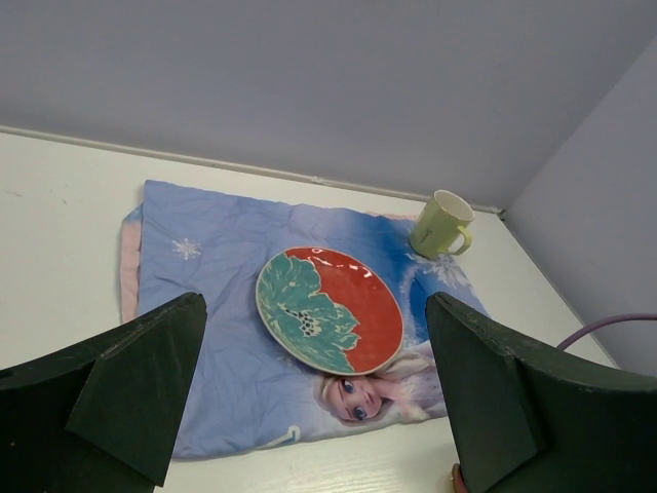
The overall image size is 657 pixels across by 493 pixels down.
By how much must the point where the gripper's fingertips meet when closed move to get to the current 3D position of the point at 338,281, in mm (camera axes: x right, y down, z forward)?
(16, 28, 455)

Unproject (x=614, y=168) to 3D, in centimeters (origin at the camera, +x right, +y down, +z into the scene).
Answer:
(59.3, -17.5, 83.2)

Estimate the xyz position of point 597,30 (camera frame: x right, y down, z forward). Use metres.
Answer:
(0.497, -0.414, 0.741)

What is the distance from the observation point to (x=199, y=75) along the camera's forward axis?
0.62m

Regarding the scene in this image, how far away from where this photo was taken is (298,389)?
455mm

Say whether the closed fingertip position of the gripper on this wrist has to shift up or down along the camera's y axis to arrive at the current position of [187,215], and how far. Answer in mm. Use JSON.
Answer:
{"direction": "up", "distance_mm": 71}

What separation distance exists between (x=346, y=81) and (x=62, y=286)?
1.740 ft

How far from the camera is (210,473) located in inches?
14.62

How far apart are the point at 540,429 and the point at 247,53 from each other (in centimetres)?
66.6

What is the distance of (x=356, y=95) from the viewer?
71.8cm

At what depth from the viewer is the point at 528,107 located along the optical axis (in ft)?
2.74

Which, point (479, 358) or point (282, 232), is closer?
point (479, 358)

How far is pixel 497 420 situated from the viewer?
88 millimetres

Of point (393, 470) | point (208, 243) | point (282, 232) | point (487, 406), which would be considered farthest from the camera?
point (282, 232)

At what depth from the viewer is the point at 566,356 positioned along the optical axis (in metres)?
0.09

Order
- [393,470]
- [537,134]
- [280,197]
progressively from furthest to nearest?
[537,134], [280,197], [393,470]

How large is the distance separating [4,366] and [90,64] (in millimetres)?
432

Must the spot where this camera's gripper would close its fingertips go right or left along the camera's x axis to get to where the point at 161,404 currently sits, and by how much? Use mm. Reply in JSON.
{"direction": "left", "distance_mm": 42}

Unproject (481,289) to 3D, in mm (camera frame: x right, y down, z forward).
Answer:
(284, 69, 756)

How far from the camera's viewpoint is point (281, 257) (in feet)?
1.90

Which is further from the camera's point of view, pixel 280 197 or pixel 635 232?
pixel 635 232

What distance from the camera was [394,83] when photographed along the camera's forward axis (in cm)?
72.2

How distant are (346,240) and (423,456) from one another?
35.0 centimetres

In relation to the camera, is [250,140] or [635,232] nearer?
[250,140]

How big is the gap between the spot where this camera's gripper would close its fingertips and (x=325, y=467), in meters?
0.34

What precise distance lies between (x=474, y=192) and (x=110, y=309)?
2.764ft

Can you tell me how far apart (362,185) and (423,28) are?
32.0 cm
